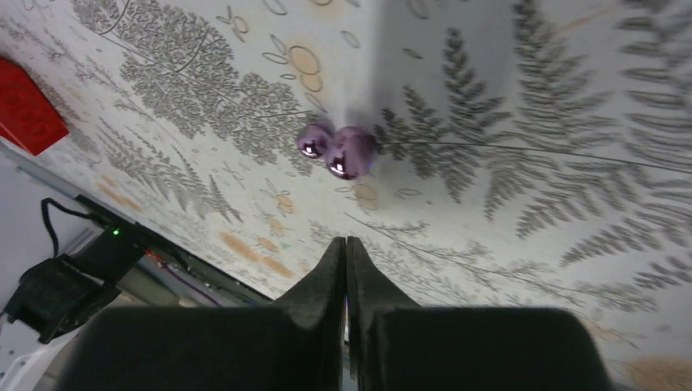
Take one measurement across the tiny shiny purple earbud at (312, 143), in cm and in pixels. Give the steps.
True size ~ 1.3 cm
Edge pixels: (304, 155), (324, 129)
Size in the image = sqrt((324 - 304)**2 + (155 - 129)**2) = 33 px
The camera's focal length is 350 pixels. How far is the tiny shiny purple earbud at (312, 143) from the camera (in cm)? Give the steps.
Distance from the camera = focal length * true size / size in the image = 350 * 1.3 / 33 = 13.8 cm
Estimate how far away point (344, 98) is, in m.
0.116
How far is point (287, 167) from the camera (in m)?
0.166
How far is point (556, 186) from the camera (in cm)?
10.1
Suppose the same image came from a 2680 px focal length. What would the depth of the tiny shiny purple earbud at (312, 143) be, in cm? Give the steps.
Distance from the camera = focal length * true size / size in the image = 2680 * 1.3 / 33 = 105.6 cm
